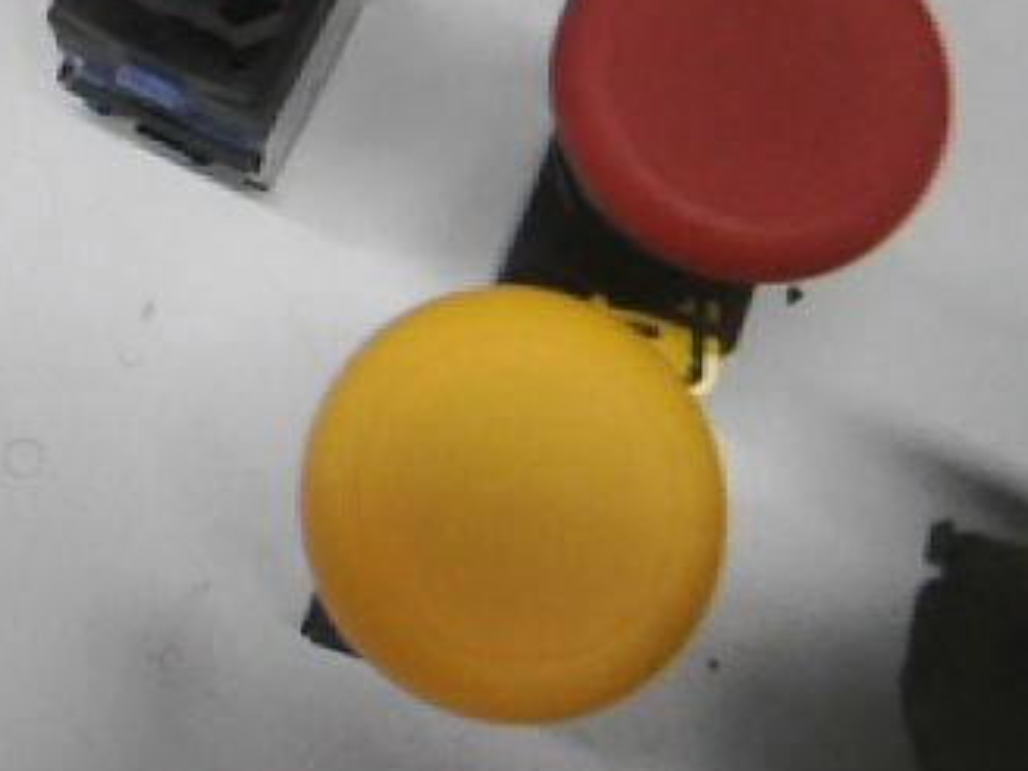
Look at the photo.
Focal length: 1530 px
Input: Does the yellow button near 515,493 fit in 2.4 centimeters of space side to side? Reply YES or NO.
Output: NO
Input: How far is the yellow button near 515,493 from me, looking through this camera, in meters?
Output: It's 0.135 meters away.
